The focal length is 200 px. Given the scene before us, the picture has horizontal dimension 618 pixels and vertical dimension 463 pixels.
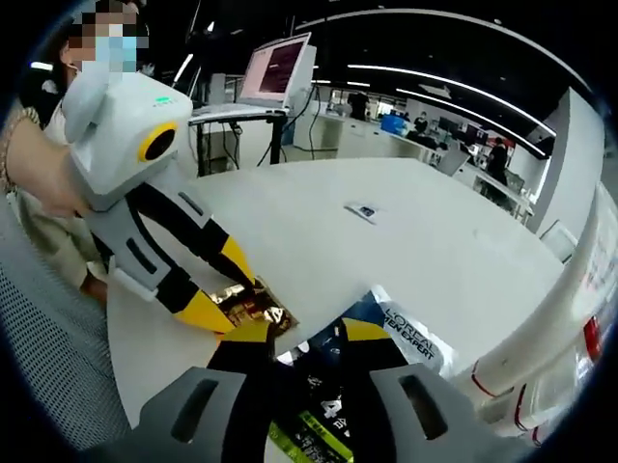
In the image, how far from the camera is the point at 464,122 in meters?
3.337

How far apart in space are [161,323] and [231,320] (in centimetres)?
6.5

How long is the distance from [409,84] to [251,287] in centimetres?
607.0

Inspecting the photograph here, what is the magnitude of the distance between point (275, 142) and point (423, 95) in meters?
5.614

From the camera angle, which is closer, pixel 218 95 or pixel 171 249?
pixel 171 249

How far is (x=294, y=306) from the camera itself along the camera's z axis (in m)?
0.171

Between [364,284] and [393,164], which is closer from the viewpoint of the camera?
[364,284]

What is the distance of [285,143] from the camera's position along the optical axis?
362.2 centimetres

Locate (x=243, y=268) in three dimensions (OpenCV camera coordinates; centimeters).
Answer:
(-5.3, 3.1, 16.7)

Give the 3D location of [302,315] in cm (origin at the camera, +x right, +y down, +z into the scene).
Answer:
(-0.3, 7.1, 16.4)

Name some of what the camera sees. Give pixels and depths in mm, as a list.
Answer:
- crinkled gold foil packet [249, 299]: 169 mm
- white desk [319, 217]: 298 mm

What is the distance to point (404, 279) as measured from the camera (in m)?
0.212

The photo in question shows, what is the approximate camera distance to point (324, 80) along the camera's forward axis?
14.426 feet

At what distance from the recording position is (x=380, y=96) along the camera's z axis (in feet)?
14.699

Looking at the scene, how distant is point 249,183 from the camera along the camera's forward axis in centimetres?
37.0

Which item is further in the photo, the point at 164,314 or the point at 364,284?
the point at 364,284

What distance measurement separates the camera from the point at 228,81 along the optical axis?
12.361 feet

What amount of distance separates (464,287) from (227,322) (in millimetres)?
280
